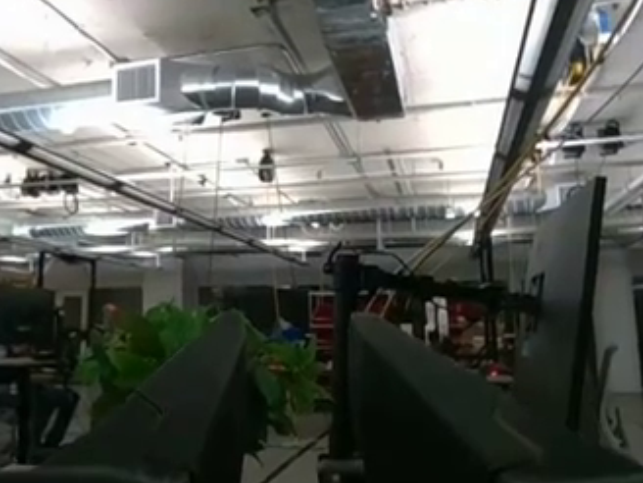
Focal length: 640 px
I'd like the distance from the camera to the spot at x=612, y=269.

Around 4845 mm.

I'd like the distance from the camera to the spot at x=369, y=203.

Around 5244 mm.

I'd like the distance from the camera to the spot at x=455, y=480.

Around 68 mm.

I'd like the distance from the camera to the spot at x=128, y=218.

Around 5002 mm.

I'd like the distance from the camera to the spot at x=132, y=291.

Around 4884 mm.

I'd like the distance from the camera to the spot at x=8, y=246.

Around 4753 mm.

